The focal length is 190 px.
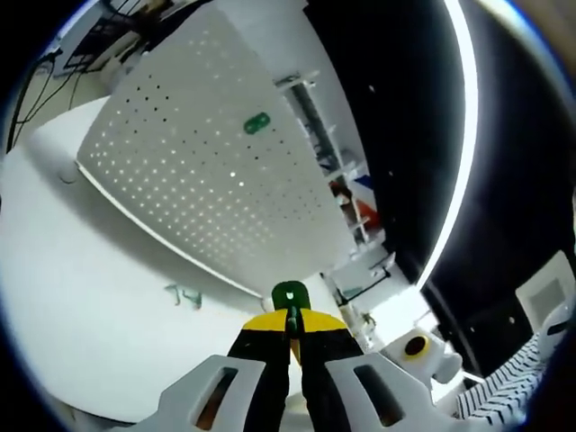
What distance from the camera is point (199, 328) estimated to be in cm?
31.7

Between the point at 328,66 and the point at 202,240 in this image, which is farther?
the point at 328,66

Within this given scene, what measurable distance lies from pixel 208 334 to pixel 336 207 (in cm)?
41.6

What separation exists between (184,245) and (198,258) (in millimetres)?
56

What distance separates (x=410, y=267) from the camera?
423.8cm

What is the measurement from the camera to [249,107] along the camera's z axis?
0.255 m

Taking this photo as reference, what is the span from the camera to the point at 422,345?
0.382 feet

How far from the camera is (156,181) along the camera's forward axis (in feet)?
0.909

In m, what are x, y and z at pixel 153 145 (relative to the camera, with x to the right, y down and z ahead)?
(-0.225, -0.123, 0.236)

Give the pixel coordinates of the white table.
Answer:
(81, 297)

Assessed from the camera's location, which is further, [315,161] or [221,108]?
[315,161]

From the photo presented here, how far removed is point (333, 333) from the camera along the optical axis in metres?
0.073

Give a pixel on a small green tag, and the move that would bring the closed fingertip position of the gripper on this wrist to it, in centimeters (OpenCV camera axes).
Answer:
(257, 123), offset (-5.0, -20.5, 15.1)

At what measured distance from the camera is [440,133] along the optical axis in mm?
1593

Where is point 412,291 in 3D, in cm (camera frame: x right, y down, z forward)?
(334.1, 193.3, 420.4)

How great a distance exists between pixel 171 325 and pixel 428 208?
11.763 feet

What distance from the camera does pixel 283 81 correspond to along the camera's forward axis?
219.4 cm

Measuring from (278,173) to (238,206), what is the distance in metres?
0.103

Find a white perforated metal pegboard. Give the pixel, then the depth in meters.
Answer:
[207,171], 0.302 meters

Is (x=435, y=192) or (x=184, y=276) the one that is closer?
(x=184, y=276)
